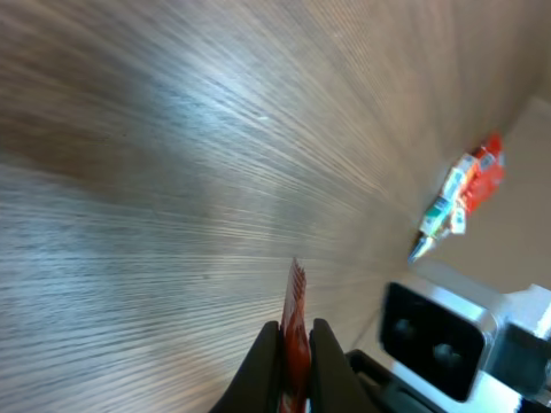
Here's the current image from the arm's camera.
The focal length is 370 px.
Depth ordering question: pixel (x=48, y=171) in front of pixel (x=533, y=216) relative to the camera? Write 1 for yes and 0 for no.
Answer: 1
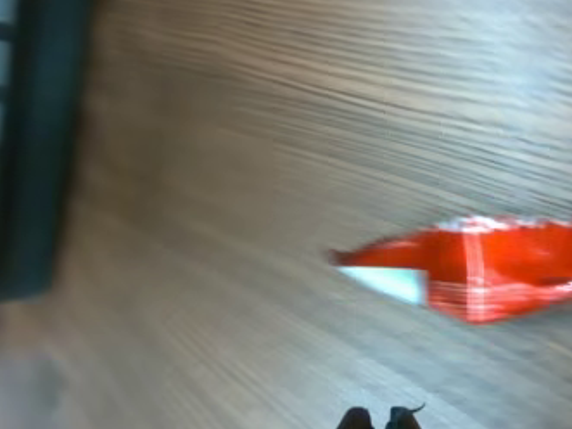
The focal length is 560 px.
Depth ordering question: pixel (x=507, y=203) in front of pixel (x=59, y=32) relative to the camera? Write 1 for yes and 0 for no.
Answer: 1
